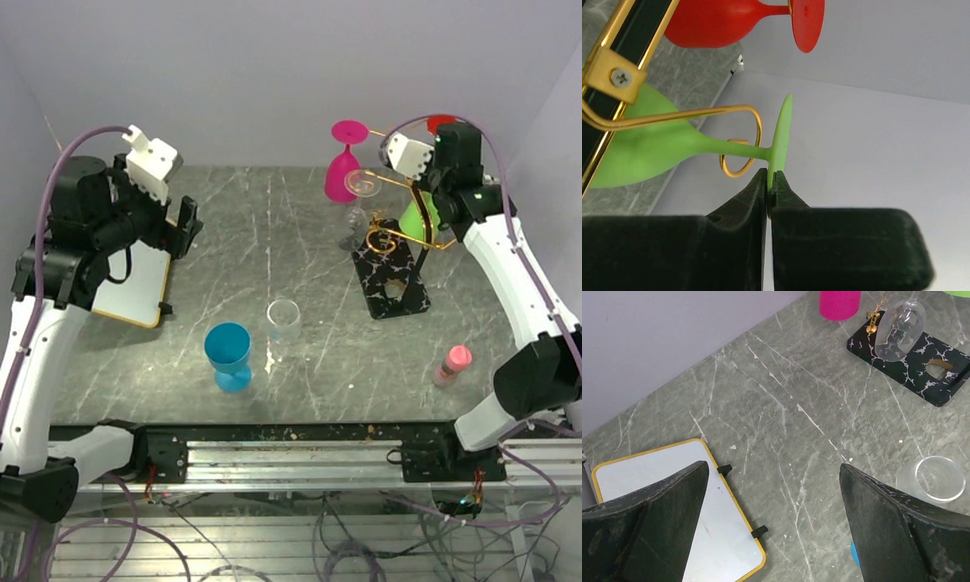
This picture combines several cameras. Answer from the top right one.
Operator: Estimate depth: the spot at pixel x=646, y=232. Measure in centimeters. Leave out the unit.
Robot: 3.2
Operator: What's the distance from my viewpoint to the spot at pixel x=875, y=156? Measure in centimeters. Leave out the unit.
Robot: 42.9
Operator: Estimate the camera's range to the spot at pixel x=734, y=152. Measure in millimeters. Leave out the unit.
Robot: 142
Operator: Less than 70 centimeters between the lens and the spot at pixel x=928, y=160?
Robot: Yes.
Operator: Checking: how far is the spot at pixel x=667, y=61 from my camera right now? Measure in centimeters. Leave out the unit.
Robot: 41.2
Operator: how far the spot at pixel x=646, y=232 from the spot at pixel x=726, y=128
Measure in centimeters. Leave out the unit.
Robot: 52.9
